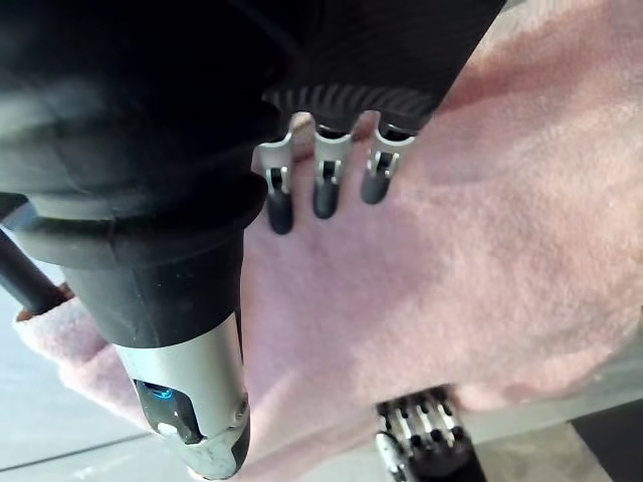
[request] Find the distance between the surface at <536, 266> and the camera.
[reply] approximately 195 mm
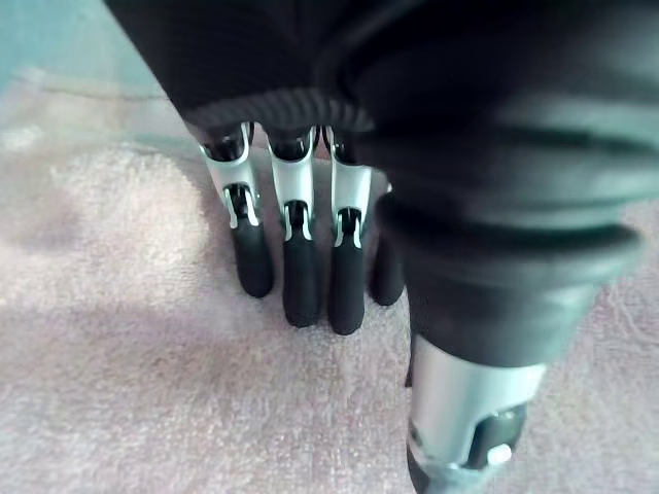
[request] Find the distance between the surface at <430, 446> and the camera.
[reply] approximately 79 mm
